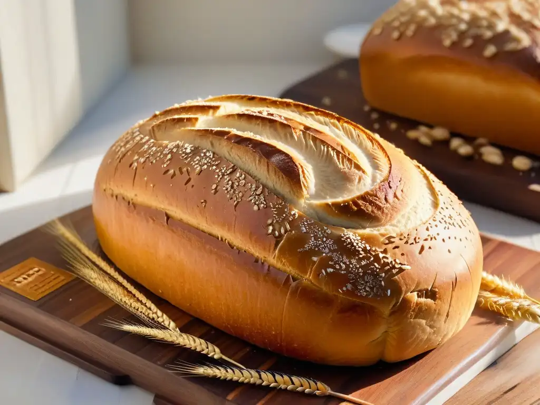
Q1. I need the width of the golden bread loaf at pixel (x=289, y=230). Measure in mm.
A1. 142

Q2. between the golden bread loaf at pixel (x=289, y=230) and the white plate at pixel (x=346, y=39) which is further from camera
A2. white plate

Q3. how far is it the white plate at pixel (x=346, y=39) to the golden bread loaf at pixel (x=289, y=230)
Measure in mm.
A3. 533

